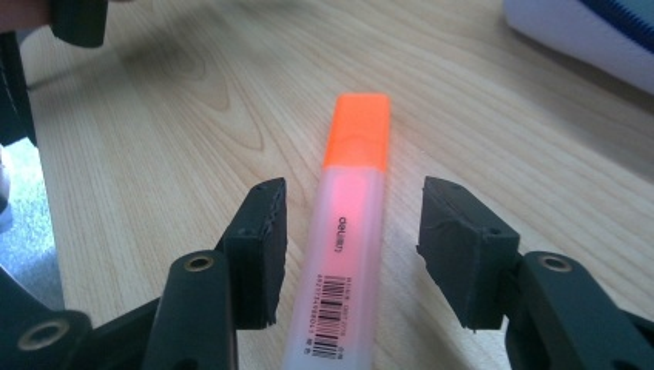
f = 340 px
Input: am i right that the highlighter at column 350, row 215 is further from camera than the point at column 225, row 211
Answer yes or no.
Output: No.
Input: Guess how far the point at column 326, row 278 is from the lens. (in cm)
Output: ~10.4 cm.
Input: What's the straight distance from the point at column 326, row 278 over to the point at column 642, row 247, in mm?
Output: ~102 mm.
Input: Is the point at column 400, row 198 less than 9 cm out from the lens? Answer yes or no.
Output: No.
